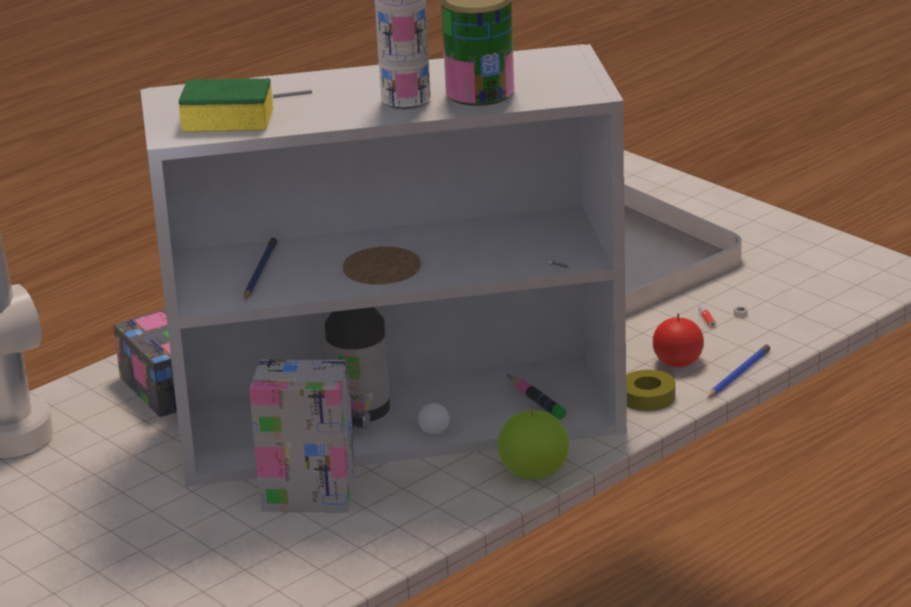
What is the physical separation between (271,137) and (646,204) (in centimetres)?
85.2

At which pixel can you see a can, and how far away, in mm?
(477, 50), 2448 mm

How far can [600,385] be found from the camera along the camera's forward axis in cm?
272.5

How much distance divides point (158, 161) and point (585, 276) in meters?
0.484

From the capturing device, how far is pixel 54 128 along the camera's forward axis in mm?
5299

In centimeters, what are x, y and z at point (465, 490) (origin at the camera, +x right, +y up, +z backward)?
(1.1, -20.5, -257.0)

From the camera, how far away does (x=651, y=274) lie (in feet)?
9.865

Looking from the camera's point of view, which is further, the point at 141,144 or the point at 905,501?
the point at 141,144

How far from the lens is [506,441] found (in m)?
2.557

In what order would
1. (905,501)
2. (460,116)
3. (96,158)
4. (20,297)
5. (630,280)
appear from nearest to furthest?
(460,116), (20,297), (630,280), (905,501), (96,158)

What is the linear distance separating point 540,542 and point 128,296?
3.918 ft

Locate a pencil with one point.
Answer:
(739, 370)

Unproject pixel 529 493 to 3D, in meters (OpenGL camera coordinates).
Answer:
(0.080, -0.207, -2.560)

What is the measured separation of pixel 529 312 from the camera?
2.764 meters

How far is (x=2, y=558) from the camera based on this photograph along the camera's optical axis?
2492mm

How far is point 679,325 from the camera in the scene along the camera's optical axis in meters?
2.770

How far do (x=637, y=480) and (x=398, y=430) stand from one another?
49.67 inches

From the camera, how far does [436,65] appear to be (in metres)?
2.588

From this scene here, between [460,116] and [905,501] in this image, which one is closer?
[460,116]
